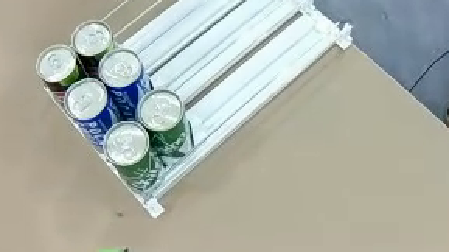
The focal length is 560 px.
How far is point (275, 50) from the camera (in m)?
0.802
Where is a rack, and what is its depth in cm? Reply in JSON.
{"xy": [230, 45], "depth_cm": 80.3}
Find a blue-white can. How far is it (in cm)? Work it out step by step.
Location: (120, 69)
Edges: (109, 93), (146, 75)
Size in pixels = √((146 - 109)² + (93 - 75)²) = 41 px
Physical size ≈ 4.7 cm
Distance = focal length · physical size / size in pixels = 560 · 4.7 / 41 = 64.2 cm
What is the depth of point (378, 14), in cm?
187.9
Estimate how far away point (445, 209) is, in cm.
72.7
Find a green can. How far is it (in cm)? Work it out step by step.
Location: (129, 151)
Edges: (117, 169), (150, 141)
Size in pixels = √((150 - 117)² + (169 - 141)²) = 43 px
Physical size ≈ 4.8 cm
Distance = focal length · physical size / size in pixels = 560 · 4.8 / 43 = 62.5 cm
